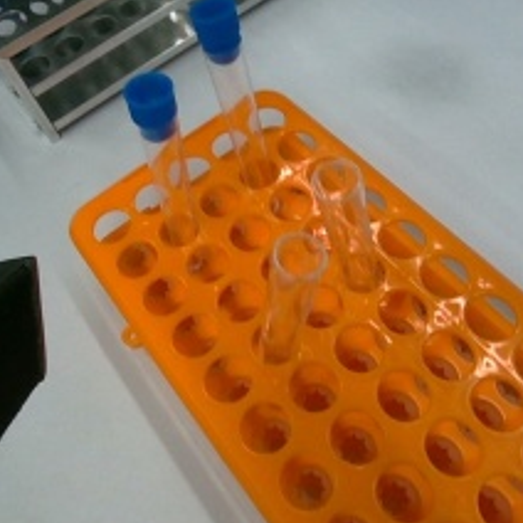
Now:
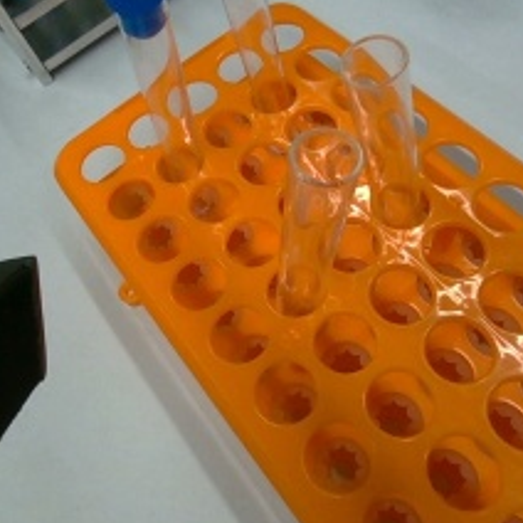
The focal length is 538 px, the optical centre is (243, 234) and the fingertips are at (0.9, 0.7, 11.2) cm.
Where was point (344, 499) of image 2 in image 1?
[311, 515]
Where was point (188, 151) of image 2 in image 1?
[186, 219]
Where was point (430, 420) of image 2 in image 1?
[381, 451]
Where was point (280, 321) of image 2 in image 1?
[261, 368]
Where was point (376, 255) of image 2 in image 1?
[340, 314]
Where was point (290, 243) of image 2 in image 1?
[271, 304]
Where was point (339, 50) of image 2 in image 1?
[314, 136]
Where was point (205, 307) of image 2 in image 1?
[200, 355]
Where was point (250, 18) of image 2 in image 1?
[238, 103]
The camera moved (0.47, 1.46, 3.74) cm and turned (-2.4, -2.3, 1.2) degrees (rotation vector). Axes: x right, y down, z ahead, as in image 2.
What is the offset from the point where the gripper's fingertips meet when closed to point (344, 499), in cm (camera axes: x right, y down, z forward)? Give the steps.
In image 1: (311, 515)
Lens distortion: small
With the camera's turn undone = (311, 515) rotated by (2.4, 2.3, -1.2) degrees = (337, 487)
Disparity in y = 487 - 499 = -12 px
Pixels from centre = 487 - 234 = 253 px
Depth = (focal length * move down - pixels from centre * move ahead) / disparity = (538 * 1.46 - 253 * 3.74) / (-12) = (785.48 - 946.22) / (-12) = -160.74 / (-12) = 13.4 cm
Right of the camera = (x - centre x) * depth / focal length = (344 - 243) * 13.4 / 538 = 2.5 cm
Down from the camera = (y - centre y) * depth / focal length = (499 - 234) * 13.4 / 538 = 6.6 cm
Offset = (right, down, depth) - fingertips = (2.5, 6.6, 13.4) - (0.9, 0.7, 11.2) = (1.6, 5.9, 2.2) cm
Between the fingers? no
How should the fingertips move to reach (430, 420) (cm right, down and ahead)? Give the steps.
In image 1: (381, 451)
Lens distortion: small
With the camera's turn undone = (381, 451) rotated by (2.4, 2.3, -1.2) degrees = (406, 424)
Disparity in x = 406 - 430 = -24 px
Pixels from centre = 406 - 243 = 163 px
Depth = (focal length * move right - pixels from centre * move ahead) / disparity = (538 * 0.47 - 163 * 3.74) / (-24) = (252.86 - 609.62) / (-24) = -356.76 / (-24) = 14.9 cm
Right of the camera = (x - centre x) * depth / focal length = (430 - 243) * 14.9 / 538 = 5.2 cm
Down from the camera = (y - centre y) * depth / focal length = (420 - 234) * 14.9 / 538 = 5.2 cm
Offset = (right, down, depth) - fingertips = (5.2, 5.2, 14.9) - (0.9, 0.7, 11.2) = (4.3, 4.5, 3.7) cm
Between the fingers? no
